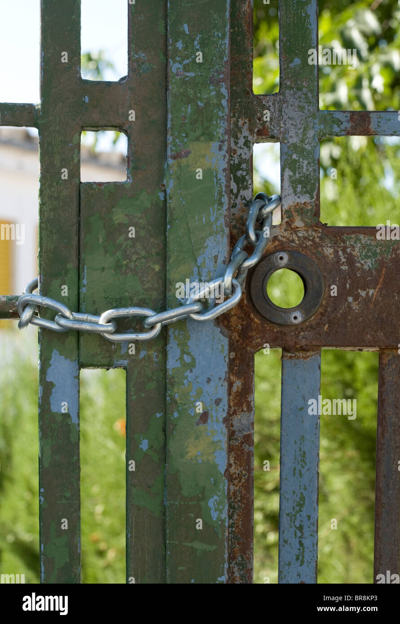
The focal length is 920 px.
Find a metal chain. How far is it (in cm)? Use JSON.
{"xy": [172, 314], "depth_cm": 66.5}
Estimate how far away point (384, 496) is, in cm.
72.2
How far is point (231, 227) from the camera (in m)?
0.711
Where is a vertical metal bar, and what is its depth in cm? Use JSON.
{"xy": [299, 469], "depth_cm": 71.0}
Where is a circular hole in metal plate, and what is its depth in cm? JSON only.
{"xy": [305, 278], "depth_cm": 71.2}
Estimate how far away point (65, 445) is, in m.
0.694
